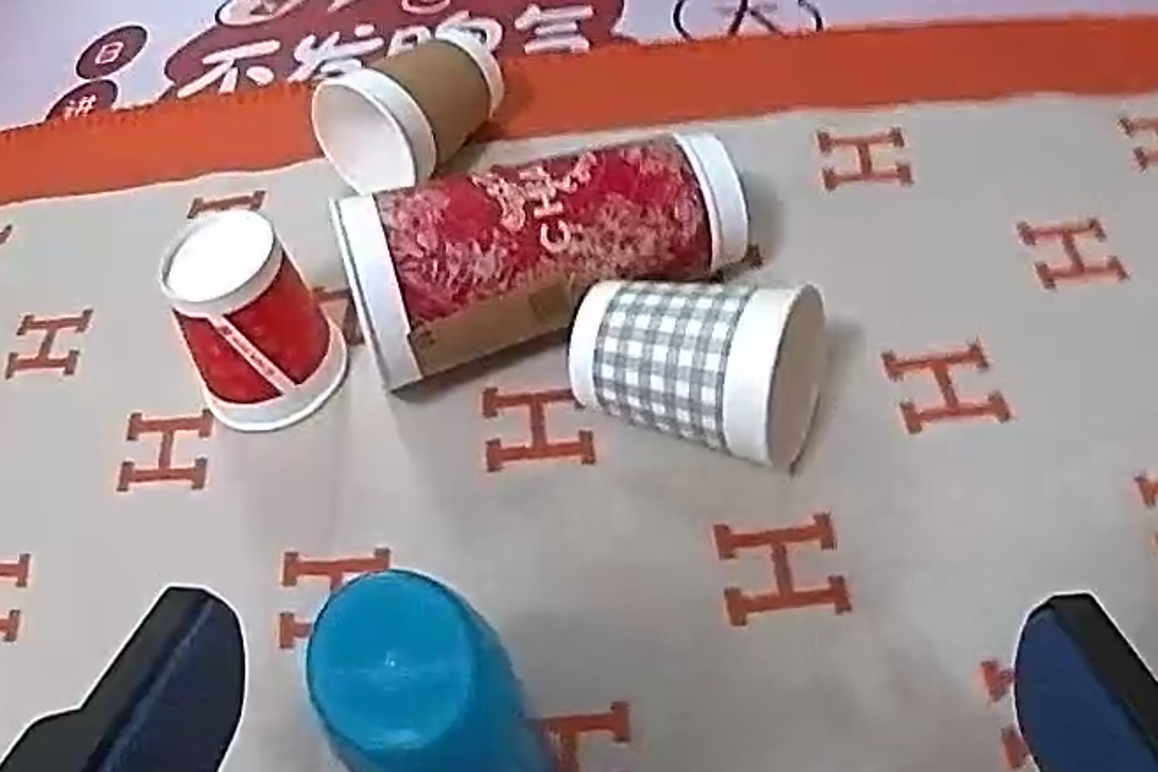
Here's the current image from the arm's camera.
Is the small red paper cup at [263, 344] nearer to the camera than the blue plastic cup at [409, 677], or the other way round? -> the blue plastic cup
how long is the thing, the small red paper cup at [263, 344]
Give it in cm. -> 10.1 cm
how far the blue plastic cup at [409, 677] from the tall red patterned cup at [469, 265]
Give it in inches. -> 7.7 in
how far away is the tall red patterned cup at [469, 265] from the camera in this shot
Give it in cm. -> 43.9 cm
